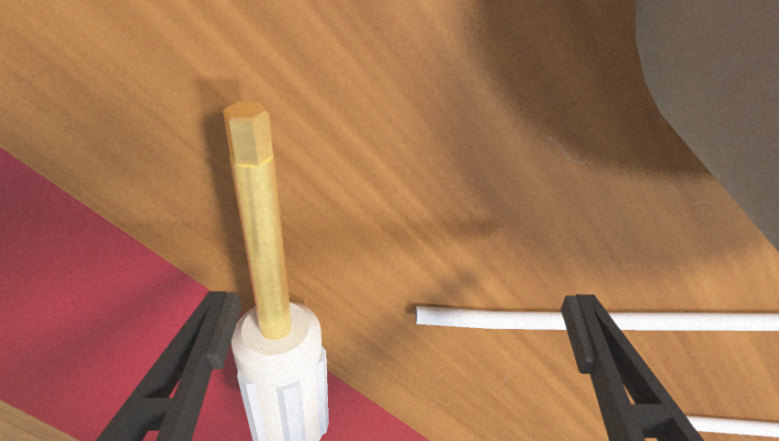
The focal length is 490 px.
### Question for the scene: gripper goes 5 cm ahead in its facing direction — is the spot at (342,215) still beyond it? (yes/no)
No

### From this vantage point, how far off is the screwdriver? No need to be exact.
13 cm

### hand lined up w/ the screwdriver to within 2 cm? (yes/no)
No

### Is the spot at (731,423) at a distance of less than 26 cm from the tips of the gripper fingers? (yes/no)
Yes

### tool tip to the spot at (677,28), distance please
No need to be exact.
7 cm

